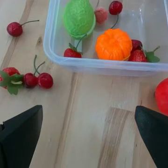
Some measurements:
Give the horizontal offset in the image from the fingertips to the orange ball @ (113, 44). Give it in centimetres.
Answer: 4.1 cm to the right, more or less.
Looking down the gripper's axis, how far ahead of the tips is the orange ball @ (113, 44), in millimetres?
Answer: 118 mm ahead.
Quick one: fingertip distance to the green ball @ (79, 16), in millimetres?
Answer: About 154 mm.
